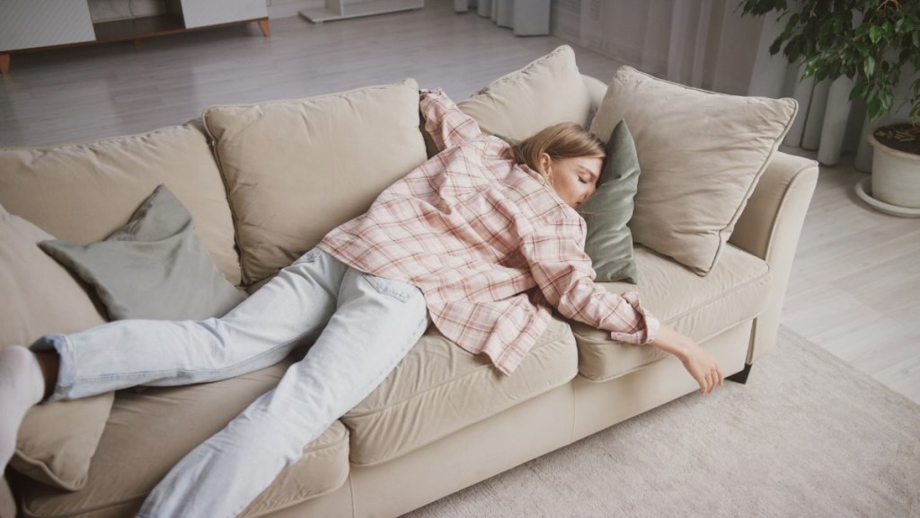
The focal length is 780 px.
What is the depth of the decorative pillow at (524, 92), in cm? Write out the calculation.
Edge pixels: (461, 110), (574, 50)
Physical size ≈ 34.6 cm
Size in the image = √((574 − 461)² + (110 − 50)²) = 128 px
Depth = focal length × physical size ÷ size in the image = 780 × 34.6 ÷ 128 = 210.8 cm
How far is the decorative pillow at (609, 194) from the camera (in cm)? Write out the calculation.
Edge pixels: (620, 120), (616, 282)
Physical size ≈ 38.0 cm
Size in the image = √((620 − 616)² + (282 − 120)²) = 162 px
Depth = focal length × physical size ÷ size in the image = 780 × 38.0 ÷ 162 = 183.0 cm
